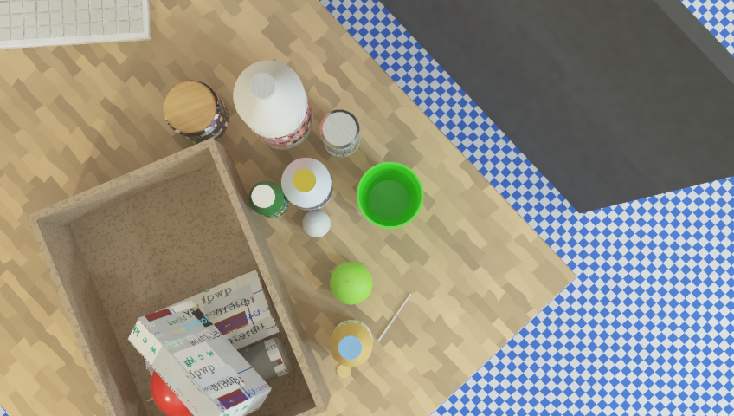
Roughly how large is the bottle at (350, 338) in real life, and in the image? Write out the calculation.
Real size: about 6.2 cm
Edges: (350, 319), (350, 366)
Size in pixels = 366 - 319 = 47 px
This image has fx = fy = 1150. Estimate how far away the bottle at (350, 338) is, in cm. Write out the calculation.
Distance from the camera = focal length * real size / size in pixels = 1150 * 6.2 / 47 = 151.7 cm
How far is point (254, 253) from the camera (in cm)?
147.6
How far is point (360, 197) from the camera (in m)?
1.551
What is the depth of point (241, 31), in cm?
166.2
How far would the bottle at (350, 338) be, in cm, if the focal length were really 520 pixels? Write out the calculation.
Distance from the camera = focal length * real size / size in pixels = 520 * 6.2 / 47 = 68.6 cm
